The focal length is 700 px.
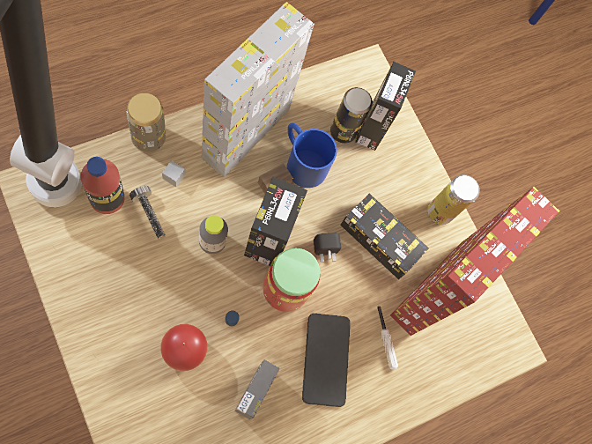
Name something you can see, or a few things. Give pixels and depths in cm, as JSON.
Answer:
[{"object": "bolt", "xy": [143, 198], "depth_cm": 124.7}, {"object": "phone", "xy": [326, 360], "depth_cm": 122.1}, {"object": "screwdriver", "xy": [388, 344], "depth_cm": 123.9}, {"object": "can", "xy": [351, 114], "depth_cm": 125.0}]

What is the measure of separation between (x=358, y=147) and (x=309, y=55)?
867 mm

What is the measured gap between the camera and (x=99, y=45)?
205.9 centimetres

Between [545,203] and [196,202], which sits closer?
[545,203]

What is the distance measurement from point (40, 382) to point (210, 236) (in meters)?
0.84

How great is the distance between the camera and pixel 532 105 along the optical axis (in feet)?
7.25

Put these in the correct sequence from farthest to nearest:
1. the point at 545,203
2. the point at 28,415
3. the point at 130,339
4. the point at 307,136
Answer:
1. the point at 28,415
2. the point at 307,136
3. the point at 130,339
4. the point at 545,203

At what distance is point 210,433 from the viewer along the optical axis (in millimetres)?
1164

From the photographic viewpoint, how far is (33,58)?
90.5cm

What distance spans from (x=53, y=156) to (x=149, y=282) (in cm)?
27.2

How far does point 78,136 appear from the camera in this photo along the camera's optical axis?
1.96 metres

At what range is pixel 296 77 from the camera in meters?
1.24

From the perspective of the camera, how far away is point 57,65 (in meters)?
2.02

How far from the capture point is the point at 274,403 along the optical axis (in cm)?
119.4

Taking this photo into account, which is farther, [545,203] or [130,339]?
[130,339]

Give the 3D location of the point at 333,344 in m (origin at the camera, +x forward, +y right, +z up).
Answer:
(1.232, 0.066, -0.214)

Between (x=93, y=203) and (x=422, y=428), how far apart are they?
110.0 centimetres

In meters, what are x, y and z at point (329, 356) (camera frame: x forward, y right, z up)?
(1.224, 0.058, -0.234)
